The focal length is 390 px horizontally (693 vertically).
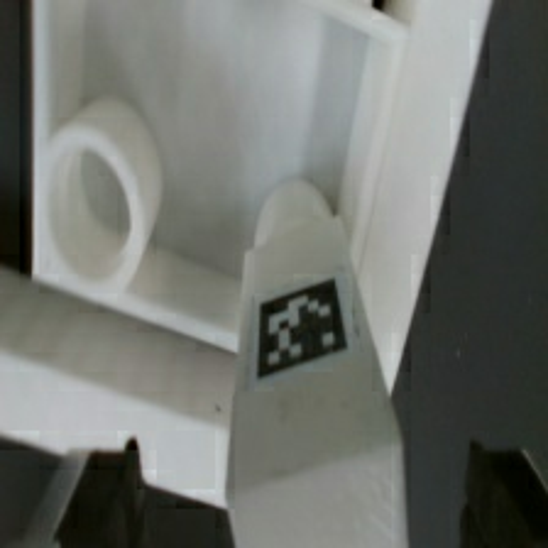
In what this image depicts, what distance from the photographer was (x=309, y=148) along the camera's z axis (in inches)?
5.68

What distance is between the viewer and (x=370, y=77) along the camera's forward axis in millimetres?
130

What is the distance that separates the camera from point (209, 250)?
153 millimetres

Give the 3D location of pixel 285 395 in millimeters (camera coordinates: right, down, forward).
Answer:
(1, 14, 78)

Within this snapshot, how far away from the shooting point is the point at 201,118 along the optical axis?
0.141m

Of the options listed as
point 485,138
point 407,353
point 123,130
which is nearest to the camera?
point 123,130

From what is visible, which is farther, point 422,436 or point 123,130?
point 422,436

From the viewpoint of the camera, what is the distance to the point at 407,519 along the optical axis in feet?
0.631

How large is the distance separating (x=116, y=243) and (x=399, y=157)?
9.8 cm

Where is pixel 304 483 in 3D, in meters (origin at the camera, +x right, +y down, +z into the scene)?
(0.005, 0.021, 0.067)

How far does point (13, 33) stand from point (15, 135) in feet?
0.068

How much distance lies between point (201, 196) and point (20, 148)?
0.218ft

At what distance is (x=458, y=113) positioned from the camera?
116mm

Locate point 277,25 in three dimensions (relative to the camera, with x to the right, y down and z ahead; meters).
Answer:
(0.000, -0.048, 0.134)

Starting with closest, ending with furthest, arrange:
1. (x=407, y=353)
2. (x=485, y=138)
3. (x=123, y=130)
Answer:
(x=123, y=130), (x=485, y=138), (x=407, y=353)

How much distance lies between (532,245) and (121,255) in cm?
15.9

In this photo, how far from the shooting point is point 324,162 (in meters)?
0.146

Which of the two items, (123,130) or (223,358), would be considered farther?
(223,358)

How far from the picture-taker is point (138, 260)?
0.126 m

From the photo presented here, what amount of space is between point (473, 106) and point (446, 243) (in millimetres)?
31

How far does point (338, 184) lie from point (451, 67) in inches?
1.84

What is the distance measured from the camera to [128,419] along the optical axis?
0.455 feet

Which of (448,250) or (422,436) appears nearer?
(448,250)
